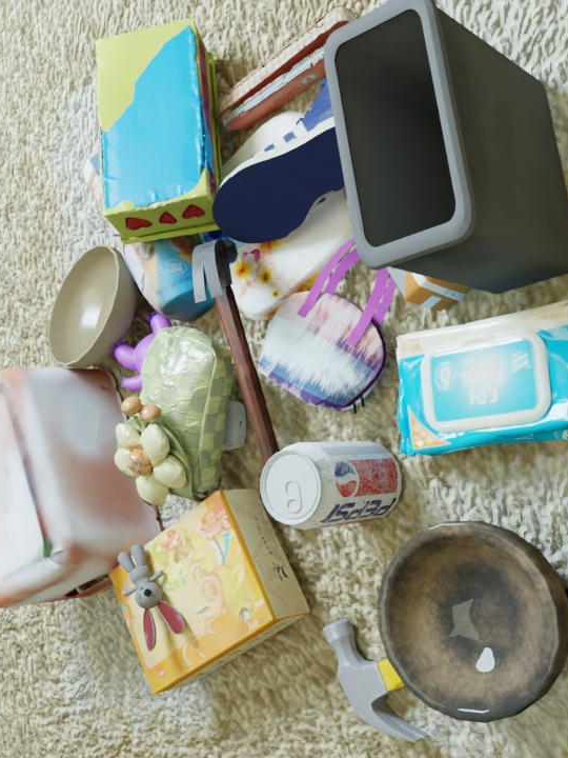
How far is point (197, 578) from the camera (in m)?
0.985
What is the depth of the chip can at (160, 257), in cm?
110.8
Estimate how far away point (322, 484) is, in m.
0.860
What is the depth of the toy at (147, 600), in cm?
100.3
